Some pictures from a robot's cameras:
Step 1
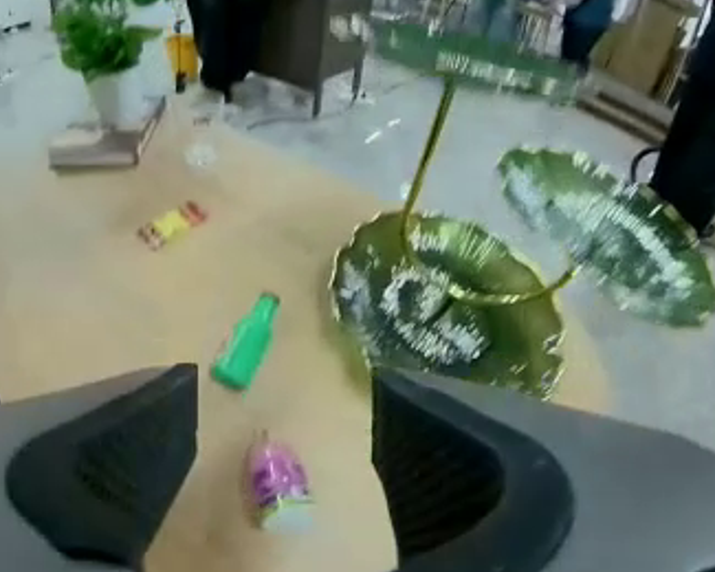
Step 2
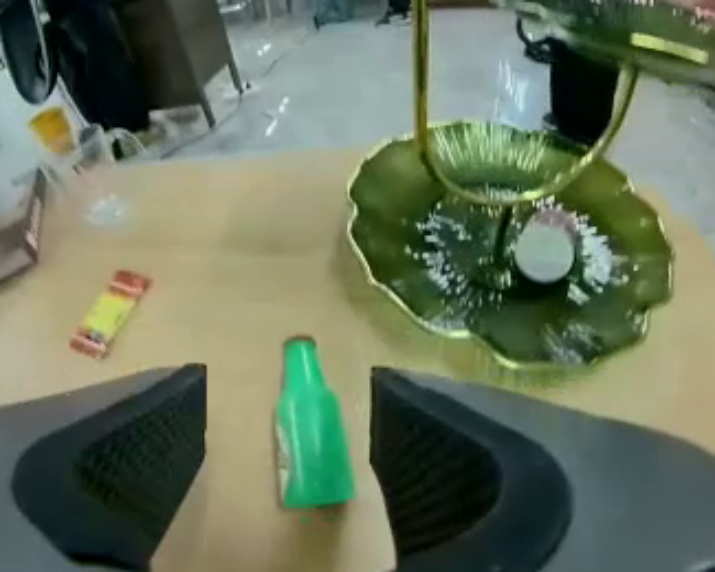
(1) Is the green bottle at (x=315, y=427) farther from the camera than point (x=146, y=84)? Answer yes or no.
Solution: No.
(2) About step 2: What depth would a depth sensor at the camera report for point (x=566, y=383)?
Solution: About 200 mm.
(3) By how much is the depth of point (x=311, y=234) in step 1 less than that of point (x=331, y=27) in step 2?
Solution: 1939 mm.
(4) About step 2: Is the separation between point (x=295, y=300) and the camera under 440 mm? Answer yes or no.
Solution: Yes.
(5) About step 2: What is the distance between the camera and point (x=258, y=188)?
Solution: About 325 mm.
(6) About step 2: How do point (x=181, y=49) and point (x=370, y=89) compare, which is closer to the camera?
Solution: Point (x=181, y=49).
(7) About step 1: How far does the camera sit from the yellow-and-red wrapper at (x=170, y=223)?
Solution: About 370 mm.
